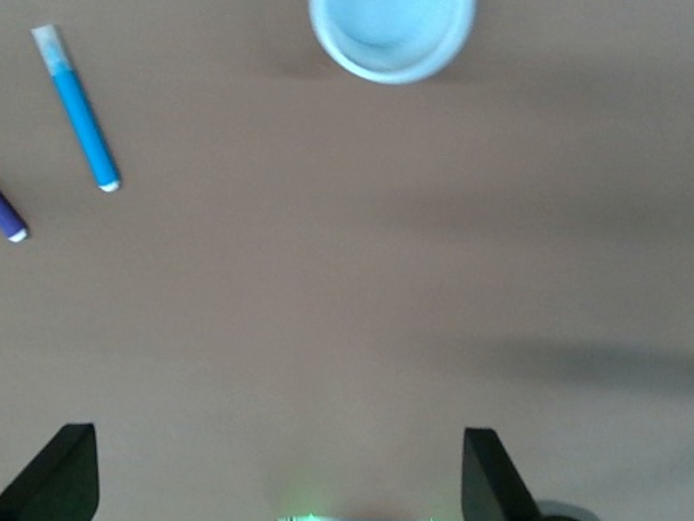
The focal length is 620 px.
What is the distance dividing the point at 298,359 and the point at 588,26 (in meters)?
0.372

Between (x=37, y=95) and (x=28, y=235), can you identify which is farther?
(x=28, y=235)

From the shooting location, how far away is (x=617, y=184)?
0.506m

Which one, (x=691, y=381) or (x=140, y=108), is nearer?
(x=140, y=108)

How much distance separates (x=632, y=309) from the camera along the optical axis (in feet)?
1.854

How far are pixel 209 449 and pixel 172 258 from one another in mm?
222

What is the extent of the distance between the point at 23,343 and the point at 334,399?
299 mm

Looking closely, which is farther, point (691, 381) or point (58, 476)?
point (691, 381)

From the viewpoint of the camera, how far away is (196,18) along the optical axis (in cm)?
43.9

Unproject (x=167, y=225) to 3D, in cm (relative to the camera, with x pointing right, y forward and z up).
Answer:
(-15.2, 52.1, 3.0)

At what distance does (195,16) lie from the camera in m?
0.439

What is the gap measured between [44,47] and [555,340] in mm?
494

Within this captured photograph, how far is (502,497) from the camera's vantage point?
121 mm

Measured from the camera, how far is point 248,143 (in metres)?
0.487

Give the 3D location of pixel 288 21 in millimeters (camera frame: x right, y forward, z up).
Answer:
(-43, 442, 174)

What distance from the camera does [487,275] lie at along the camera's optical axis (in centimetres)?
54.6

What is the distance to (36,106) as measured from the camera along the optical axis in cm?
47.0

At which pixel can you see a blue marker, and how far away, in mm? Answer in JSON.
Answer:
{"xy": [79, 110], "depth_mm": 463}
